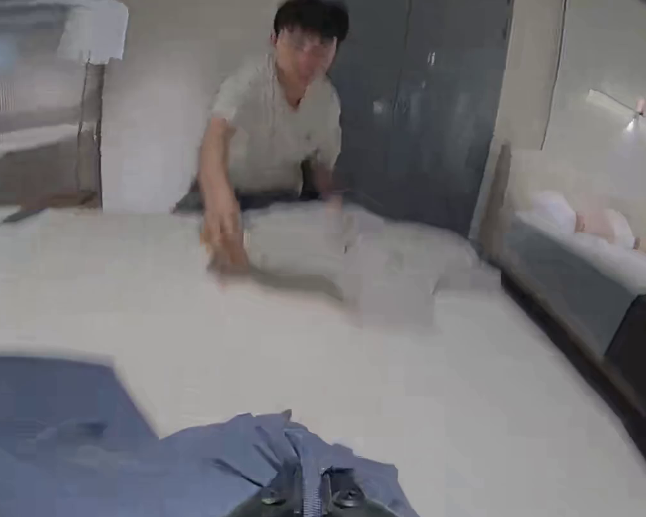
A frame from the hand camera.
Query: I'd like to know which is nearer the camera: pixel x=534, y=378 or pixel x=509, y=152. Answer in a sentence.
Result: Pixel x=534, y=378 is the nearer one.
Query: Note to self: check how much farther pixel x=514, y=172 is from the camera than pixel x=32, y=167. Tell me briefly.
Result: 0.62m more distance.
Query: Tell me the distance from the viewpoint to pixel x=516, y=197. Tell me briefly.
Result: 2.26m from the camera.
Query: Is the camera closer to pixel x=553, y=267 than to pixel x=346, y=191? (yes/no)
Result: Yes
